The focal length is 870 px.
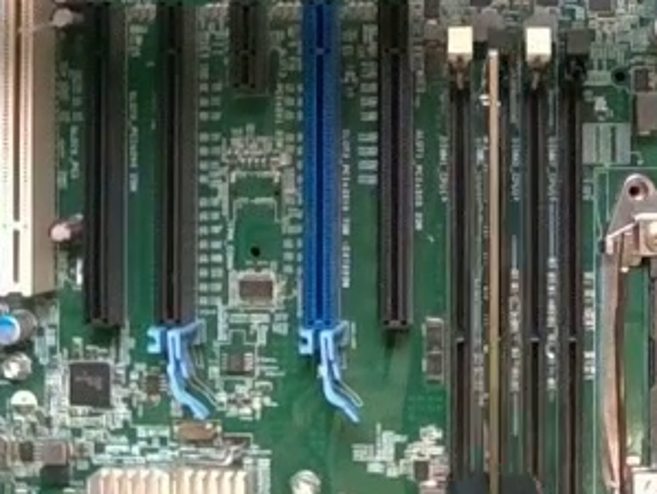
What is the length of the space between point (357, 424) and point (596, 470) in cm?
6.9

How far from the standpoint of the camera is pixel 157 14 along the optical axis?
0.243 metres

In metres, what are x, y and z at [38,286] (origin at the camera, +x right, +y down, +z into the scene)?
(-0.079, 0.010, 0.249)

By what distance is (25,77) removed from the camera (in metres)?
0.243

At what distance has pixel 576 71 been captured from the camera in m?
0.224

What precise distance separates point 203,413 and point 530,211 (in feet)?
0.342

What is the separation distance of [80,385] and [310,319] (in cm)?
7.1

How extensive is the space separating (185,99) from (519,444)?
0.135 metres

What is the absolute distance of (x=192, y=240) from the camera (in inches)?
9.95

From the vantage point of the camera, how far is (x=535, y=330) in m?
0.239

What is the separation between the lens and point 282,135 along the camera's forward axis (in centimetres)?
24.9

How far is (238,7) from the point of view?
24.1 centimetres

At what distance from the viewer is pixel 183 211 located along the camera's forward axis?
0.251 metres

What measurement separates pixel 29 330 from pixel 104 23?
9.0 cm

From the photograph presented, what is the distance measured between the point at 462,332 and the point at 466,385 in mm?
15

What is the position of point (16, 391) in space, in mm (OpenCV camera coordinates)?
(-89, 41, 264)

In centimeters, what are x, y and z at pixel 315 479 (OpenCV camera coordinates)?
(-0.3, 6.6, 25.3)

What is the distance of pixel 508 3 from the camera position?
0.238 metres
